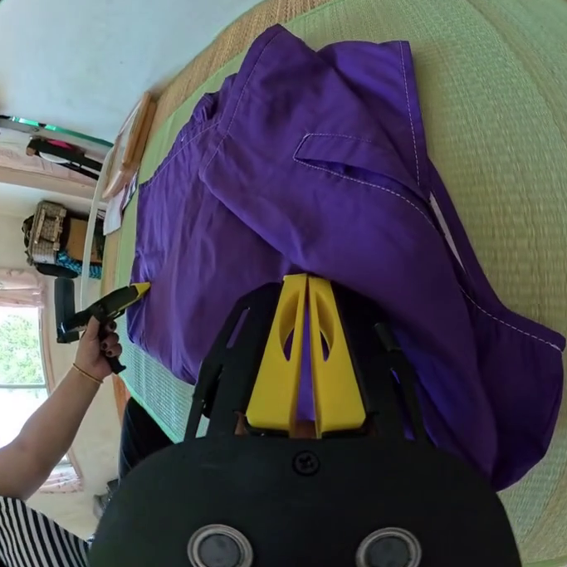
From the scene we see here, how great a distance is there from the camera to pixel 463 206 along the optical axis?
111mm

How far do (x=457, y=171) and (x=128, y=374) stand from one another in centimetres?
74.3

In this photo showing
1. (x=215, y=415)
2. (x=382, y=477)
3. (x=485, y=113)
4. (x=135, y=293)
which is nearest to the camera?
(x=382, y=477)

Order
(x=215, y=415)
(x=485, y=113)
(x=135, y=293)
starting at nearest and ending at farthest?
1. (x=215, y=415)
2. (x=485, y=113)
3. (x=135, y=293)

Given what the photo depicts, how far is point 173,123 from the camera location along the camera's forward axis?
0.455m

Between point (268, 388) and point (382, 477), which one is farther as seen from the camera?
point (268, 388)

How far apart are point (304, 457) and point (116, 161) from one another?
3.613ft

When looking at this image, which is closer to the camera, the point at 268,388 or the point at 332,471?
the point at 332,471

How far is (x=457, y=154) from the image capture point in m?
0.112

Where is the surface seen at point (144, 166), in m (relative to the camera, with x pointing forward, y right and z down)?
(0.564, -0.410, -0.334)

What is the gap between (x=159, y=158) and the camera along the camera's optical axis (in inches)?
18.89

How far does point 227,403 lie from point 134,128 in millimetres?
868

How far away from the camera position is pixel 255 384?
69mm

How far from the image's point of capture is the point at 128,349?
52.4cm

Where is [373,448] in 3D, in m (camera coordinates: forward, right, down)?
(0.045, 0.021, 0.040)

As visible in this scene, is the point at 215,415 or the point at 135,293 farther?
the point at 135,293

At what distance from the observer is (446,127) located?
11.6 centimetres

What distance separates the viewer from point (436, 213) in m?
0.120

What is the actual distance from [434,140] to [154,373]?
1.720 ft

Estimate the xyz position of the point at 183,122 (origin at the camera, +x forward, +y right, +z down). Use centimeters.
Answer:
(40.6, -22.2, -34.0)

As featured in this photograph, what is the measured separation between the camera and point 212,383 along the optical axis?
7.1cm

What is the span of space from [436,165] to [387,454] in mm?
163
